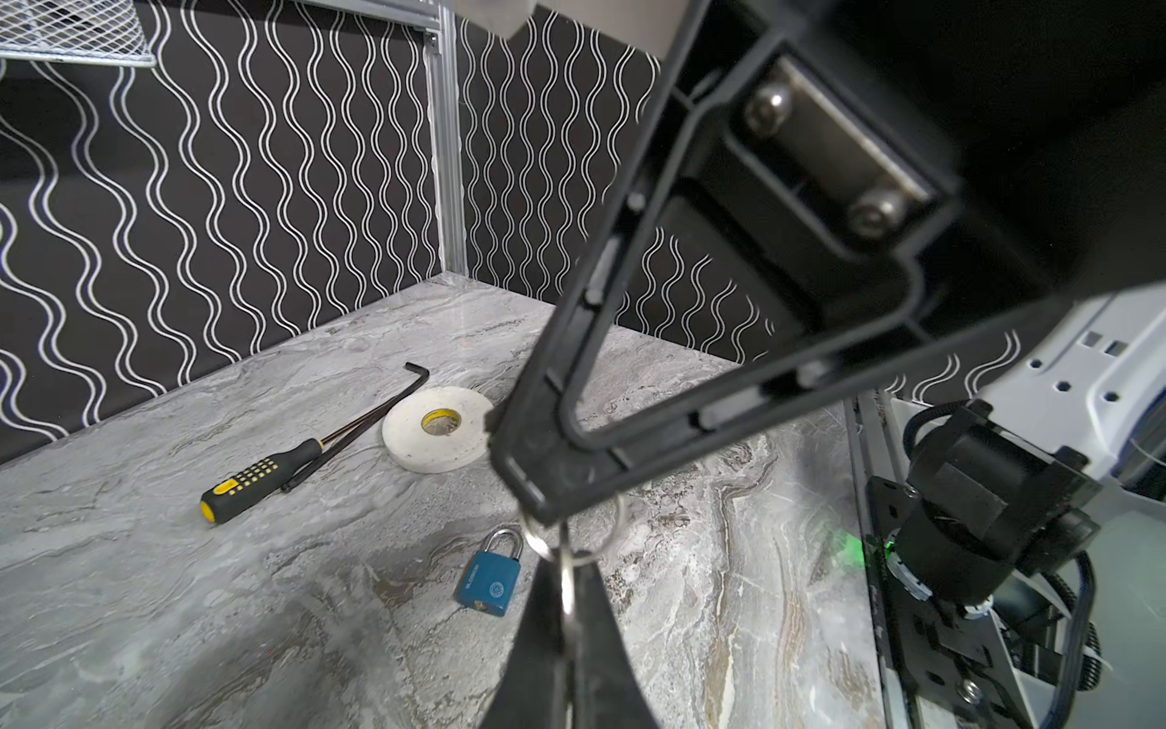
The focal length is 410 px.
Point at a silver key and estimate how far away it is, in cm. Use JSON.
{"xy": [568, 593], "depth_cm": 7.9}
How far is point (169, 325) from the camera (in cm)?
48.1
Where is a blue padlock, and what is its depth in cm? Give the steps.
Location: (489, 578)
Edge pixels: (472, 558), (517, 577)
Span in the image = √((517 - 472)² + (577 - 558)²) = 49 px
True span ≈ 3.7 cm
Distance = focal length × true span / span in the image = 410 × 3.7 / 49 = 31.0 cm
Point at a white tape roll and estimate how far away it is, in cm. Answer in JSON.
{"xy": [439, 429], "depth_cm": 44.7}
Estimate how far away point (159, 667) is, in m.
0.255
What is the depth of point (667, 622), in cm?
30.2
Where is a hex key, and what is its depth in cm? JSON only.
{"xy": [378, 410], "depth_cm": 45.7}
